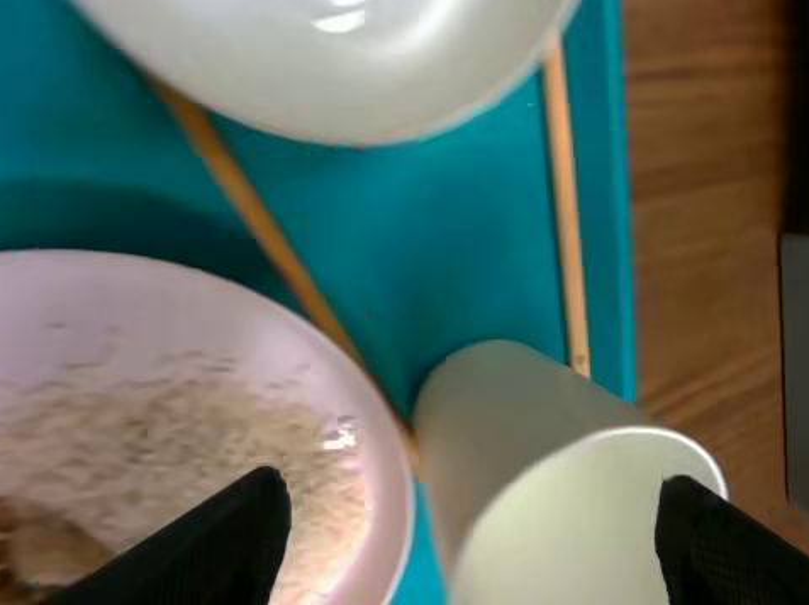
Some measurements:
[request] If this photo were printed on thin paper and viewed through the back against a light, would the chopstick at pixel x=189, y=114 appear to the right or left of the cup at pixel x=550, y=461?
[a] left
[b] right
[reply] [b] right
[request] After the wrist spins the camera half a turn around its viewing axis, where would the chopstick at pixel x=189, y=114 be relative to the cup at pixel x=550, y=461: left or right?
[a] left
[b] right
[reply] [b] right
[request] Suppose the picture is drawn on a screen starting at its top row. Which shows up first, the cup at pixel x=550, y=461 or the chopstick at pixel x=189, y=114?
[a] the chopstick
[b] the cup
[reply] [a] the chopstick
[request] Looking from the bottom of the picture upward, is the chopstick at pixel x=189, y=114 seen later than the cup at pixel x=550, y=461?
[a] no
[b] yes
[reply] [b] yes
